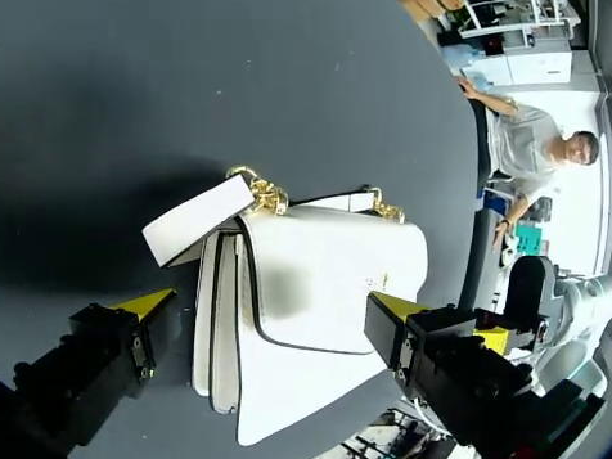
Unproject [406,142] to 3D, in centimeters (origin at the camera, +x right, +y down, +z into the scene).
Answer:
(12.5, -10.2, 30.4)

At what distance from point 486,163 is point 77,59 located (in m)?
1.690

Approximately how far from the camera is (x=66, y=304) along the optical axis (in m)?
0.098

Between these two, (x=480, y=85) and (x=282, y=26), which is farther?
(x=480, y=85)

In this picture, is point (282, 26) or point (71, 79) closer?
point (71, 79)

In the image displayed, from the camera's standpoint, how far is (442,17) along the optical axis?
2405mm

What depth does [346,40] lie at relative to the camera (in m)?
0.212

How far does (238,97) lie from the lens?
15.1cm

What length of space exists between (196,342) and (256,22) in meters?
0.219

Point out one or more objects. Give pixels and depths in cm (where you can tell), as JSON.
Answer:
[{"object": "handbag", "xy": [311, 319], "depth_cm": 13.3}, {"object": "gold chain", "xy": [262, 194]}]

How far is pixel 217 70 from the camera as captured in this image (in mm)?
138

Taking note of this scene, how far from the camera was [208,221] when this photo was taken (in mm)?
108

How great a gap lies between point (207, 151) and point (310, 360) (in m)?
0.134

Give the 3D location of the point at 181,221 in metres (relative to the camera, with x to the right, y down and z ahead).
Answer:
(-0.050, -0.002, 0.102)

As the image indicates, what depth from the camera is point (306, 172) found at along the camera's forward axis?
198 mm

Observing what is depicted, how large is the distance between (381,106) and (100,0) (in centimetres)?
26.6

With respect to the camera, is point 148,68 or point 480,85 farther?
point 480,85

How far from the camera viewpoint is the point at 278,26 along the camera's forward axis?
160mm
